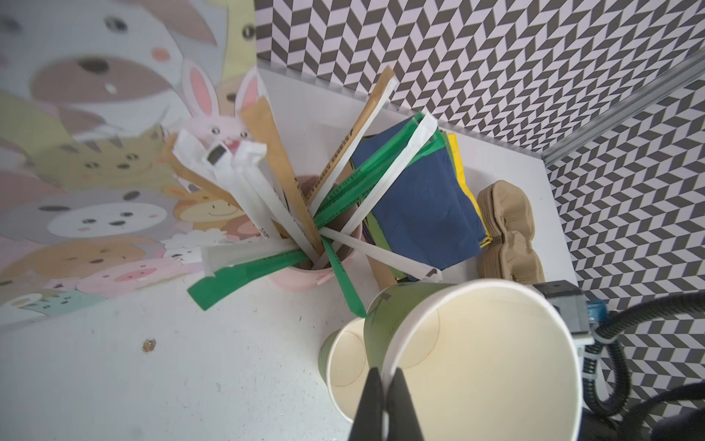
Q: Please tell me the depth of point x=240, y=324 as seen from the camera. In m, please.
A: 0.286m
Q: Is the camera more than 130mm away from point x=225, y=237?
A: yes
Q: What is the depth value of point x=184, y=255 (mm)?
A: 234mm
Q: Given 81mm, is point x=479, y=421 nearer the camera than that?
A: no
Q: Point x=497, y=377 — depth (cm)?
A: 13.7cm
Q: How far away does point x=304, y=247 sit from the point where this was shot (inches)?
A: 9.2in
